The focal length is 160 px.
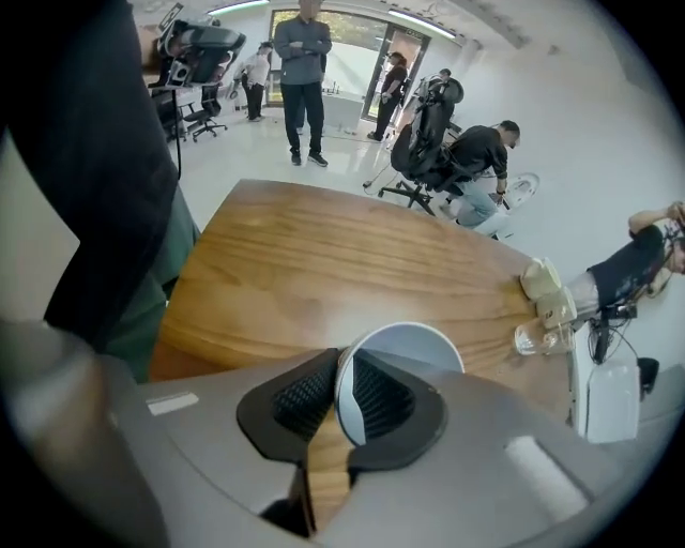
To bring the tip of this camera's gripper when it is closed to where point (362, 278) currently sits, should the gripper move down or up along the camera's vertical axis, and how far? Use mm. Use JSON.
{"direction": "up", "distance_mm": 41}

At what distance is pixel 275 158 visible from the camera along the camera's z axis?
1.576m

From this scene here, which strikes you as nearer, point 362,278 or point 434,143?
point 362,278

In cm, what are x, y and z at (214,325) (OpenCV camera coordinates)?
(-14.6, 6.3, 14.6)

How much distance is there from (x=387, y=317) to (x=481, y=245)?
320 millimetres

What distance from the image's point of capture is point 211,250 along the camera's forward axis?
0.185 meters

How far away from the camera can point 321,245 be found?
223mm

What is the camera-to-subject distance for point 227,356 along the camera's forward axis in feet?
0.446

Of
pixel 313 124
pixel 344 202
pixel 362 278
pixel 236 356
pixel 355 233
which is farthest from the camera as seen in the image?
pixel 313 124

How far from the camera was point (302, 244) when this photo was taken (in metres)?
0.218

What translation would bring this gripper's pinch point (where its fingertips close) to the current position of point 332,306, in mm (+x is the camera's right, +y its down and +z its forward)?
(-8, -10, 79)

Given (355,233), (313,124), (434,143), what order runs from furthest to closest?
1. (313,124)
2. (434,143)
3. (355,233)

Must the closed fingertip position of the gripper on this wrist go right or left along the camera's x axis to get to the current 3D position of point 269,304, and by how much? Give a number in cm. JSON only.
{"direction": "left", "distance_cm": 7.9}

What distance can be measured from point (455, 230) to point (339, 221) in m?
0.262

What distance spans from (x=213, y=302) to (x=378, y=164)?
7.751 feet

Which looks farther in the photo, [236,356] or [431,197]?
[431,197]

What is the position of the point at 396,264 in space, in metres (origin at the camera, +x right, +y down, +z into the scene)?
(0.076, -0.008, 0.233)

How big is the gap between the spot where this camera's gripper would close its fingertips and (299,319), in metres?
0.079

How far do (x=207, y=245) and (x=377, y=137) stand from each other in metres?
3.369

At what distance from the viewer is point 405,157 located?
1.027 metres

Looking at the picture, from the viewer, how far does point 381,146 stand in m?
2.325

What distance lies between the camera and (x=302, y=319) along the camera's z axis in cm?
17.2

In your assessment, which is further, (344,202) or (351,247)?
(344,202)

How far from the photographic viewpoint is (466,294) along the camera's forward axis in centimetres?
23.4

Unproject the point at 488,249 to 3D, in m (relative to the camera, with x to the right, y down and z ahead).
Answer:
(0.351, -0.049, 0.317)

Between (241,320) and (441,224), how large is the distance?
0.390 meters

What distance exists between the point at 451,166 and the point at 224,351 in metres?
1.520
